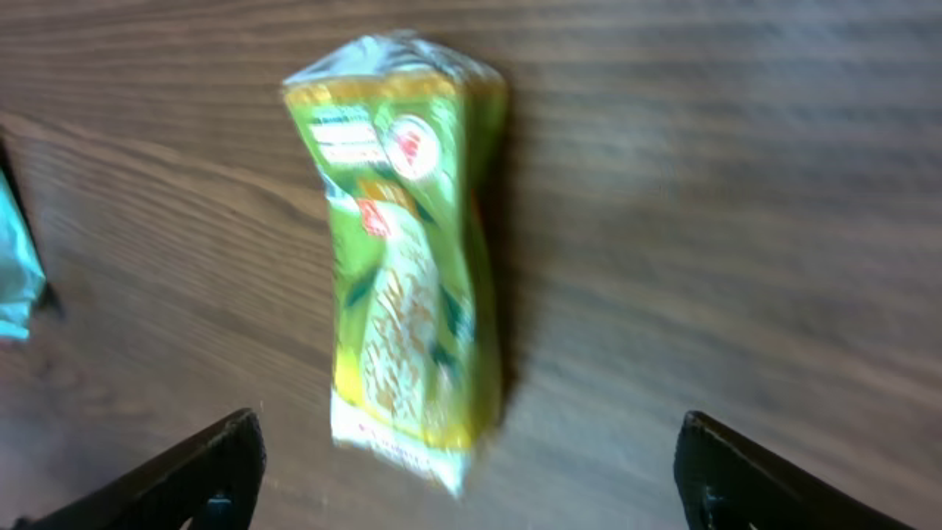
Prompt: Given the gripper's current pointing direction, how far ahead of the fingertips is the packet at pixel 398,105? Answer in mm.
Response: 41

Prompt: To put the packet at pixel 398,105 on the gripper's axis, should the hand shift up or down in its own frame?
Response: up

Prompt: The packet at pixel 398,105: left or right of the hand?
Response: left

